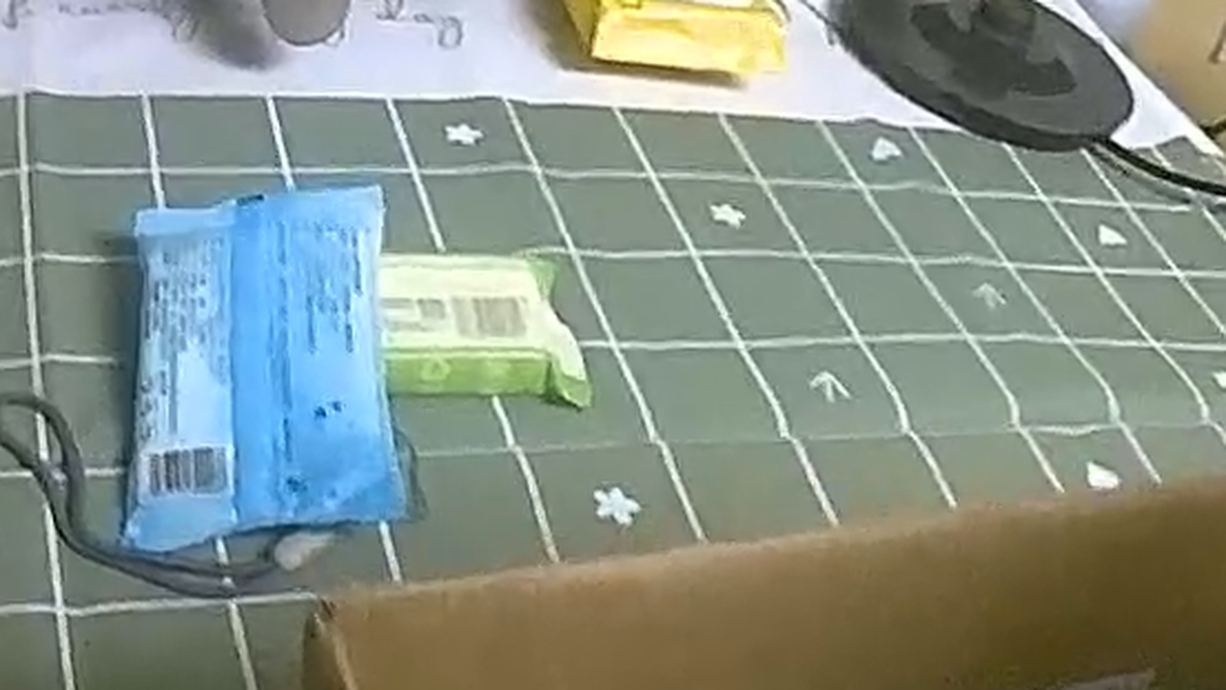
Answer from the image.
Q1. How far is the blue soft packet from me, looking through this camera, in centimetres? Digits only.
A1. 45.4

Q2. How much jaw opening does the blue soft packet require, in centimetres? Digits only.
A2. 7.2

